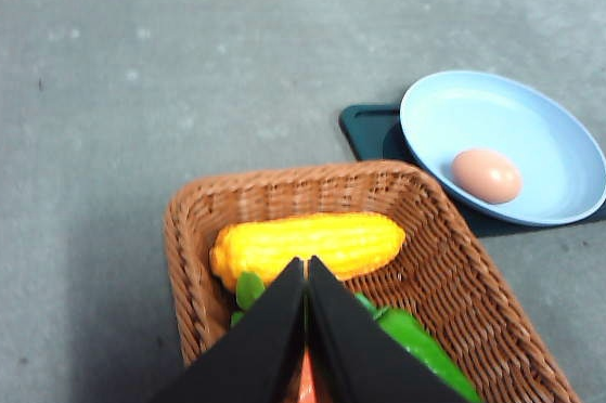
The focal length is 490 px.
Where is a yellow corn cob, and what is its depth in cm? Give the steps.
Pixel: (355, 243)
Endpoints: (210, 257), (404, 240)
Apparent size = √((404 - 210)² + (257 - 240)²) = 195 px
True size ≈ 13.7 cm
Distance = focal length · true size / apparent size = 490 · 13.7 / 195 = 34.4 cm
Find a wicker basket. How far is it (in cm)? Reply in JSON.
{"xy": [441, 277], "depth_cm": 34.4}
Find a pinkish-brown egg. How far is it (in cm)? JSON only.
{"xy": [482, 171], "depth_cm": 44.3}
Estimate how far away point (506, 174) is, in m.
0.44
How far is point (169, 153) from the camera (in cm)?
42.1
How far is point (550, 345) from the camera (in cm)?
36.7
